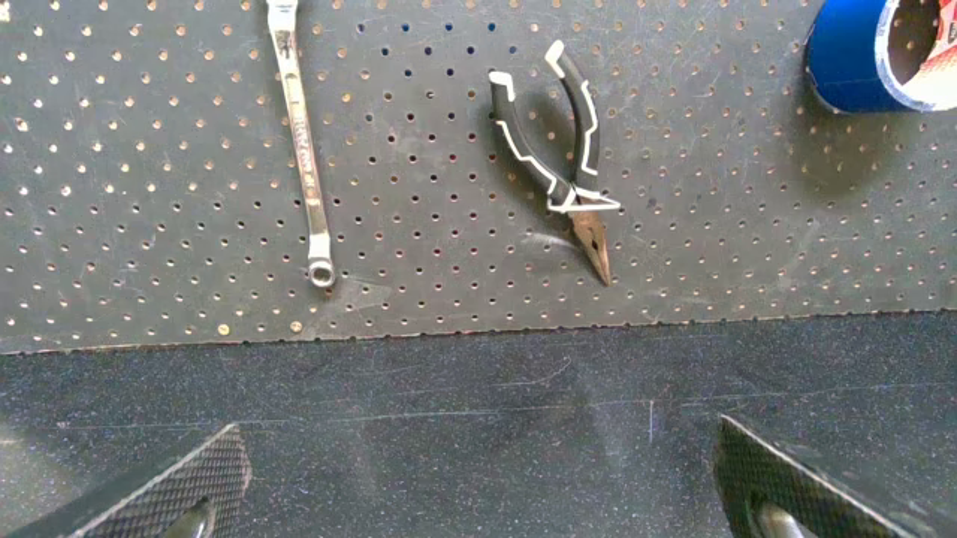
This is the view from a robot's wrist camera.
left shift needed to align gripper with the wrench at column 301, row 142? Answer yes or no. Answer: yes
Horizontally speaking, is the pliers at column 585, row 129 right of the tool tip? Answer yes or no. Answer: yes
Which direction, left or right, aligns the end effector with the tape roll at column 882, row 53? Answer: right
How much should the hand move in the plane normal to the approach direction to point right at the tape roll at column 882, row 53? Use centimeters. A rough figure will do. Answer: 22cm to the right, then 6cm up
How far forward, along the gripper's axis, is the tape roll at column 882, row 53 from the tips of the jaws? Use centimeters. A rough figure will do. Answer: approximately 24cm
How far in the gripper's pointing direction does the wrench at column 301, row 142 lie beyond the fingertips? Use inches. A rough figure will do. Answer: approximately 9in
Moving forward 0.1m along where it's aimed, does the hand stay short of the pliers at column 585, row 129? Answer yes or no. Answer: yes
